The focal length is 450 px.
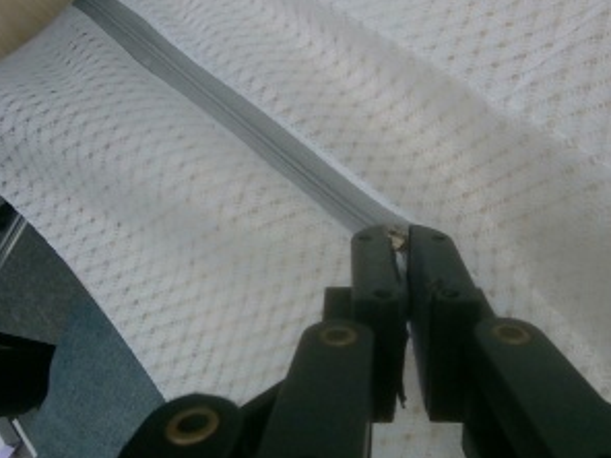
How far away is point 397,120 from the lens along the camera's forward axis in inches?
6.09

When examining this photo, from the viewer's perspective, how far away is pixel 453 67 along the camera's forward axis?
14.3 centimetres

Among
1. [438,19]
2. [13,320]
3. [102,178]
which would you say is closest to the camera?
[438,19]

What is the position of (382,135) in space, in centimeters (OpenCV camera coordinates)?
(2.8, -3.3, 15.7)

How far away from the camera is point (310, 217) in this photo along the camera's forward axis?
6.32 inches

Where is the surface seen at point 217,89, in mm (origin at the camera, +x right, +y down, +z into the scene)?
(-34, -56, 185)

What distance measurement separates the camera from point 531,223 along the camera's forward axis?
13.2 cm

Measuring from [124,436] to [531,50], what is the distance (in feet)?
0.864

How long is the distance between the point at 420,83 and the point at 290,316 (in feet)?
0.298

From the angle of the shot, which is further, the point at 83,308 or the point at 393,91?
the point at 83,308

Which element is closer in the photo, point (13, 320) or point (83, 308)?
point (83, 308)

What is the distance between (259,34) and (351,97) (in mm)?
50

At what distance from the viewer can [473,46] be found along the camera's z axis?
14.1cm

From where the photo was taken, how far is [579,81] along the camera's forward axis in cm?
12.6

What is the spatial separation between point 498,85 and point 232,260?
0.109m

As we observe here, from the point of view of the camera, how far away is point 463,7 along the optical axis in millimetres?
143

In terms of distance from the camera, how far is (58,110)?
197 mm

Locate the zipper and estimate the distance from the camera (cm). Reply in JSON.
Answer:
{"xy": [230, 116], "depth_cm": 18.1}
